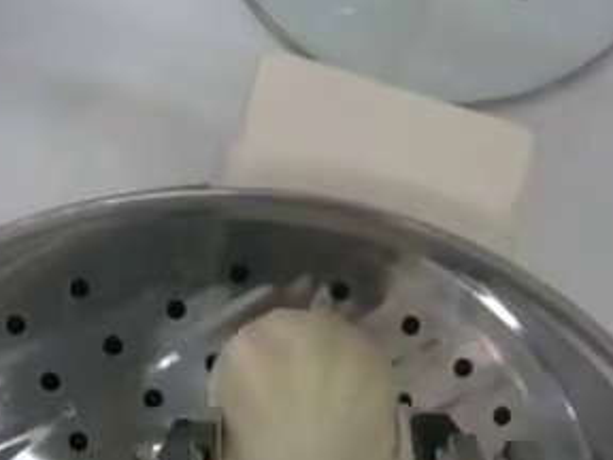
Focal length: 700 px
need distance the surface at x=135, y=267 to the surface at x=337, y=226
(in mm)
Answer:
88 millimeters
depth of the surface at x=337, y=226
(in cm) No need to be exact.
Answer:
21 centimeters
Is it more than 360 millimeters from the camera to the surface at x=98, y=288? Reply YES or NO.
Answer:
NO
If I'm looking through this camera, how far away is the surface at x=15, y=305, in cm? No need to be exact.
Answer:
25 centimeters
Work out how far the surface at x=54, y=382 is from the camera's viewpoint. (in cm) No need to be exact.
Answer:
25 centimeters
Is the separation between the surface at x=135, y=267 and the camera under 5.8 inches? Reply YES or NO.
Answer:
NO
